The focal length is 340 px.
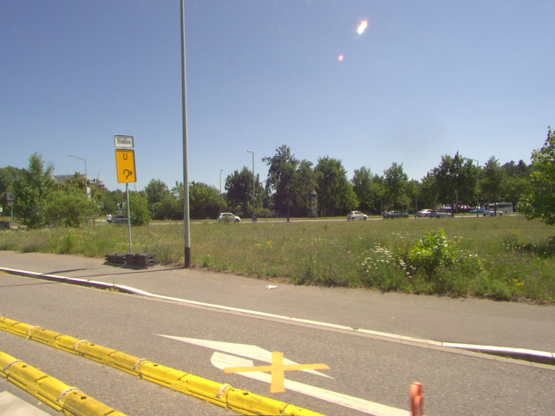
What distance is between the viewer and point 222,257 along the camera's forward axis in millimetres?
9376

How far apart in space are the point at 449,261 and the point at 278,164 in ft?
135

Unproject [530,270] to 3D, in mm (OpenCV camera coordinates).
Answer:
(4745, 1124, 6629)

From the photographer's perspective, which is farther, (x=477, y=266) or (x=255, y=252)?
(x=255, y=252)

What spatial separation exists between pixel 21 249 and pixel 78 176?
69.2 metres

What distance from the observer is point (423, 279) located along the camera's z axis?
6386 millimetres

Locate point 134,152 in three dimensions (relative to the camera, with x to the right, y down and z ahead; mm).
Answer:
(-4058, -1506, 9454)

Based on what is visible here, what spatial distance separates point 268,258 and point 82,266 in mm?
5164

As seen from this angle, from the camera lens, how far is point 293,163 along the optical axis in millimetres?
49613

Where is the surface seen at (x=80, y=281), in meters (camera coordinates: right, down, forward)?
(-4.44, 1.59, 7.43)

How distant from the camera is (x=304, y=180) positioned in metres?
48.1

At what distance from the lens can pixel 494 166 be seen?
201ft

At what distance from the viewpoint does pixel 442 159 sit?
196ft

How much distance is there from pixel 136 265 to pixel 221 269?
247 centimetres

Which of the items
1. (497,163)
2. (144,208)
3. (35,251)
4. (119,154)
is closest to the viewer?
(119,154)

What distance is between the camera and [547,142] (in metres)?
12.0

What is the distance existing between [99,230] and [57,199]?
7.54 meters

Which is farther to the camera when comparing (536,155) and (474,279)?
(536,155)

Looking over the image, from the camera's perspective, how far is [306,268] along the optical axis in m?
7.85

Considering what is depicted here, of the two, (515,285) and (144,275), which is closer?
(515,285)

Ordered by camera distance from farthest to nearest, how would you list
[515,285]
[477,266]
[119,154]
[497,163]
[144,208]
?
1. [497,163]
2. [144,208]
3. [119,154]
4. [477,266]
5. [515,285]

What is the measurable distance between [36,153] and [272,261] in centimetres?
2611

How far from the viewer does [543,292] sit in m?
5.68
